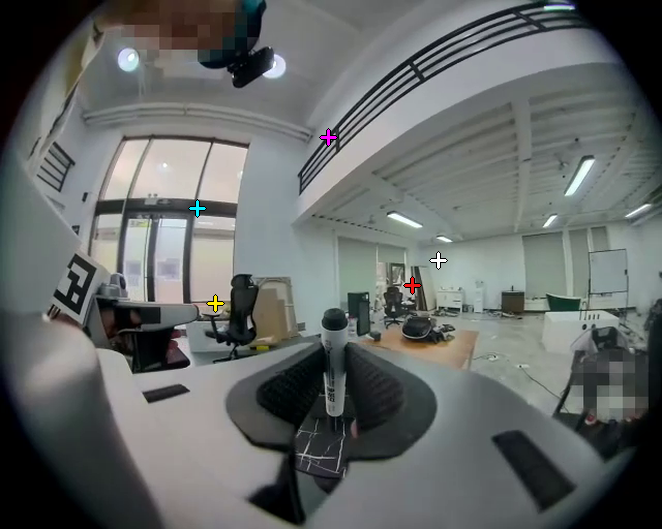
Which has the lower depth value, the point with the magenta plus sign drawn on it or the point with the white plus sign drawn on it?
The point with the magenta plus sign drawn on it and the point with the white plus sign drawn on it differ in depth, and the closer of them is the point with the magenta plus sign drawn on it.
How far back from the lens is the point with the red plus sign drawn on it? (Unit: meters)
The estimated depth of the point with the red plus sign drawn on it from the camera is 5.68 metres.
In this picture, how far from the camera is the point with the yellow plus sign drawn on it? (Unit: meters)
From where the picture was taken, the point with the yellow plus sign drawn on it is about 2.82 metres away.
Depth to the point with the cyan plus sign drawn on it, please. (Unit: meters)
The z-distance from the camera to the point with the cyan plus sign drawn on it is 2.64 metres.
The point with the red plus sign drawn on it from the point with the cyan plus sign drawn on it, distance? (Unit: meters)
The actual distance between the point with the red plus sign drawn on it and the point with the cyan plus sign drawn on it is close to 7.05 metres.
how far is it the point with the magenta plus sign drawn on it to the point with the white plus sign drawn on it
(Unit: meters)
As the crow flies, the point with the magenta plus sign drawn on it to the point with the white plus sign drawn on it is 5.73 metres.
